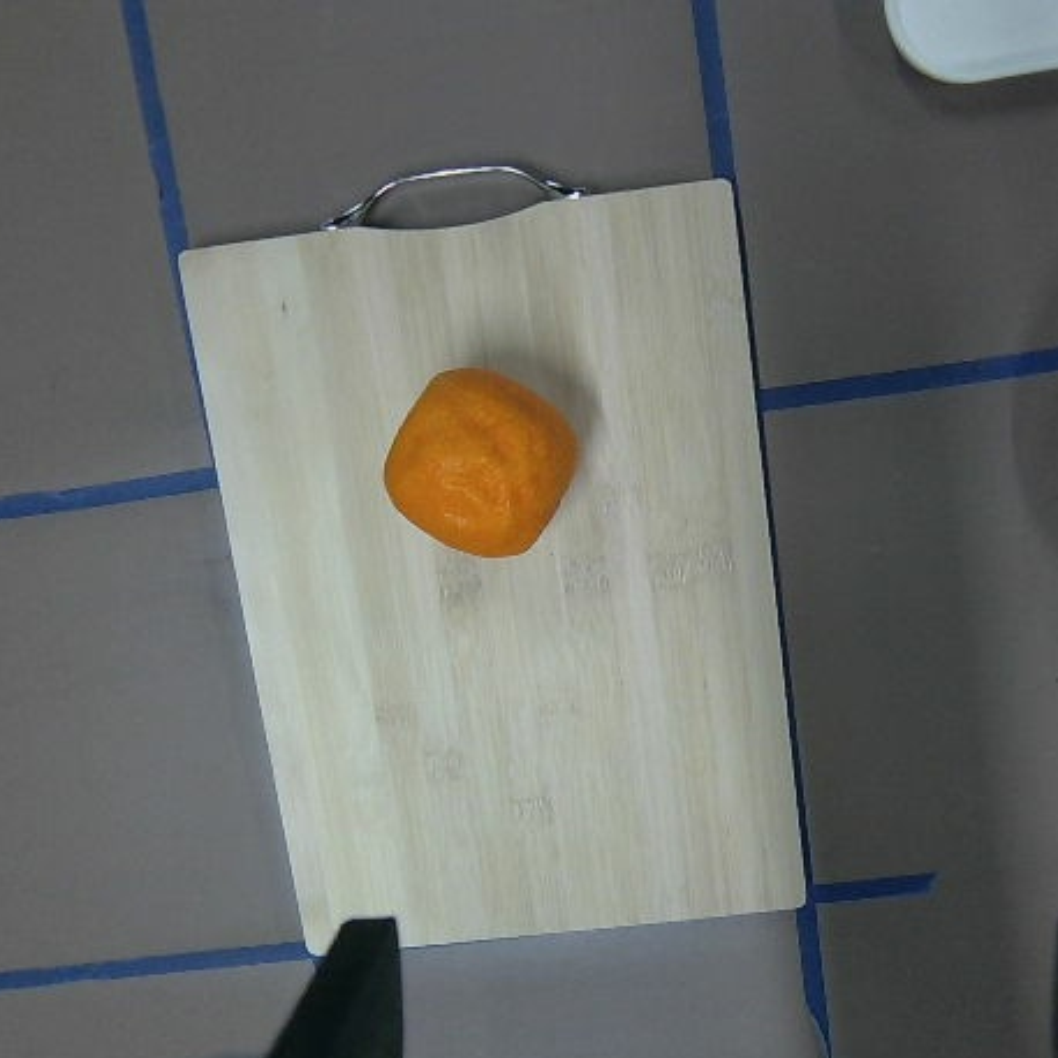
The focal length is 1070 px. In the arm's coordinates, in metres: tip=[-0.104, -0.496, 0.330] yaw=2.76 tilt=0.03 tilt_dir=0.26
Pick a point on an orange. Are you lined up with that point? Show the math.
Orange: pixel (482, 457)
Where the gripper would land: (689, 592)
Gap right in the picture ≈ -0.077 m
Gap up in the picture ≈ 0.065 m
Picture right, in the arm's axes = (cos(yaw), sin(yaw)) = (cos(2.76), sin(2.76)) = (-0.928, 0.372)
Picture up, in the arm's axes = (-sin(yaw), cos(yaw)) = (-0.372, -0.928)
Move = gap right · picture right + gap up · picture up = -0.077 · (-0.928, 0.372) + 0.065 · (-0.372, -0.928) = (0.047, -0.089) m
Target = tip + move = (-0.104, -0.496) + (0.047, -0.089) = (-0.057, -0.585) m
Distance to move = √(0.047² + (-0.089)²) = 0.101 m
Lined up (within 0.02 m)? 0.101 ≥ 0.02, so no
